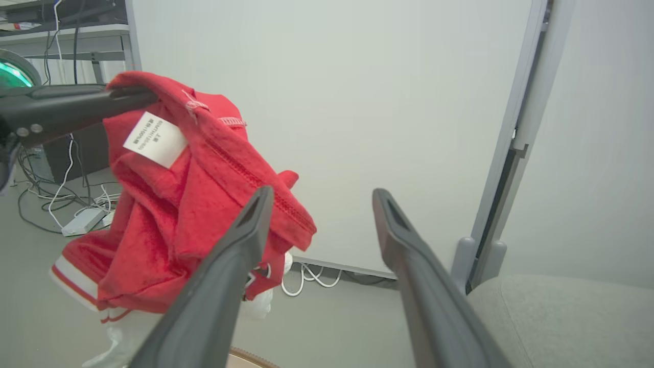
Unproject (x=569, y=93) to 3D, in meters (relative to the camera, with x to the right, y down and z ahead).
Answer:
(0.517, -0.186, 0.501)

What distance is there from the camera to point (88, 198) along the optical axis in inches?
49.95

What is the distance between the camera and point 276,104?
0.657m

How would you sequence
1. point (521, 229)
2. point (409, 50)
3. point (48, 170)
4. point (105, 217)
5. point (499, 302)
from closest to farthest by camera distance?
1. point (499, 302)
2. point (409, 50)
3. point (521, 229)
4. point (105, 217)
5. point (48, 170)

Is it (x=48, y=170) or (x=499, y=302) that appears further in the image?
(x=48, y=170)

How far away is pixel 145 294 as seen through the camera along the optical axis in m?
0.142

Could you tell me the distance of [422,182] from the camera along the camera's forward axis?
2.106ft

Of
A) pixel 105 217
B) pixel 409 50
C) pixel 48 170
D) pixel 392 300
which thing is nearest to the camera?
pixel 409 50

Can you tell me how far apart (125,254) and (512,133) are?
703 millimetres

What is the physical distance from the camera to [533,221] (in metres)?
0.611

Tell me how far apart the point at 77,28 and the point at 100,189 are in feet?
2.957

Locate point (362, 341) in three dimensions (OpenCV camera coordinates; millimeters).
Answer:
(98, 412, 638)

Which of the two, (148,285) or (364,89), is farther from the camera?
(364,89)

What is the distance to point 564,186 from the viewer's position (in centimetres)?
56.5

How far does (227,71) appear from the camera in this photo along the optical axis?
2.151 ft

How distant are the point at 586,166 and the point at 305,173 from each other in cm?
67.0

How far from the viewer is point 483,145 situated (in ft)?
1.902

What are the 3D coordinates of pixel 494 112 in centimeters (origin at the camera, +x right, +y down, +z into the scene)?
(38.0, -15.5, 55.0)

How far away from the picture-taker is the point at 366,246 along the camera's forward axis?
2.447 feet

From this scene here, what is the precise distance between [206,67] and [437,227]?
75.7cm

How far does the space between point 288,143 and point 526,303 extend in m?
0.587

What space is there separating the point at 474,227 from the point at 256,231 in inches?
28.21

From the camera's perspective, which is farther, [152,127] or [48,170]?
[48,170]
